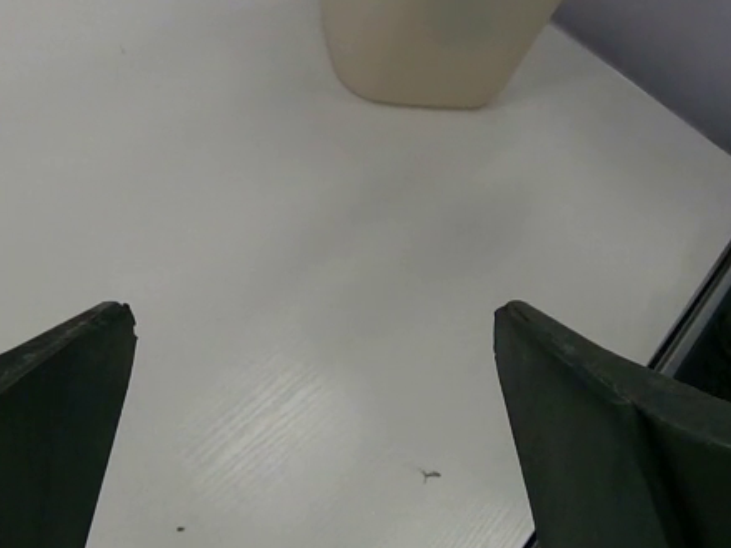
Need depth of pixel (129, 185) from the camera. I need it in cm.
It's about 48.7 cm away.
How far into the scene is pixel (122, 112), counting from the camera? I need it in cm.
It's roughly 52.3 cm from the lens.
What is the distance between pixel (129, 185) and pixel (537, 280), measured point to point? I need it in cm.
Around 33.7 cm, point to point.
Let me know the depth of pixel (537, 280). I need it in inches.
Estimated at 21.6 in.
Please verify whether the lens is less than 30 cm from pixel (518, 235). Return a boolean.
false
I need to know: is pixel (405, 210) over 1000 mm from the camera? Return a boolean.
false
